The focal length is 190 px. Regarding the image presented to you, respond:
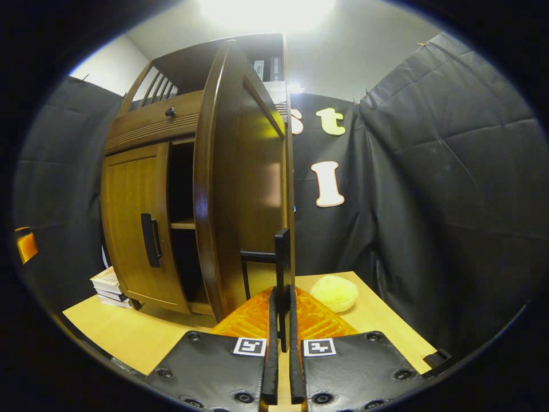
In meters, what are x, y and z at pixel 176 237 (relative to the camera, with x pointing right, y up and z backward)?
(-0.261, -0.094, -0.434)

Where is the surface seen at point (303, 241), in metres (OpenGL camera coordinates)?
(0.181, -0.247, -1.103)

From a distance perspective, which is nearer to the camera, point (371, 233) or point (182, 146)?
point (182, 146)

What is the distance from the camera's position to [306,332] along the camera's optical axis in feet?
0.223

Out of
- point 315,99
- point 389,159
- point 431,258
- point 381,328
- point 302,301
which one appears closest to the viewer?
point 302,301

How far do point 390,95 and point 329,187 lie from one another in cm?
79.6

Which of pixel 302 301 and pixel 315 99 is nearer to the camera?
pixel 302 301

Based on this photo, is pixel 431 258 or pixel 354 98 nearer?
pixel 431 258

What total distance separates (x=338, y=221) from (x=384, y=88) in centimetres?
105.7

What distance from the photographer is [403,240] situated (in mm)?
730

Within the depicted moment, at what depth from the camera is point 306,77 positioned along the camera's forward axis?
3.944ft

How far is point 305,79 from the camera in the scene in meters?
1.204

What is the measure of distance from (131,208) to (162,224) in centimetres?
12.1

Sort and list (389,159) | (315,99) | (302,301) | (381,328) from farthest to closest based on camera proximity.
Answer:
(315,99) > (389,159) > (381,328) > (302,301)

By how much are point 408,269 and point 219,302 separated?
0.923 metres

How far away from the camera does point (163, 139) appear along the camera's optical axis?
37.3 centimetres

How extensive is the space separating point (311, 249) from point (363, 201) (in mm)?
489

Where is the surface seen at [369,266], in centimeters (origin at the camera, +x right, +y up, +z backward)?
(59.6, -43.8, -99.3)

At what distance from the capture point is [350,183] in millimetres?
1123

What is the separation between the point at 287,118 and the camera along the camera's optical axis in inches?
14.30

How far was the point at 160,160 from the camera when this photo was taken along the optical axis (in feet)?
1.236

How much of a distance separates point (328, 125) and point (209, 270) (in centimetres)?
129.6

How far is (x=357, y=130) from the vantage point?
3.713 ft
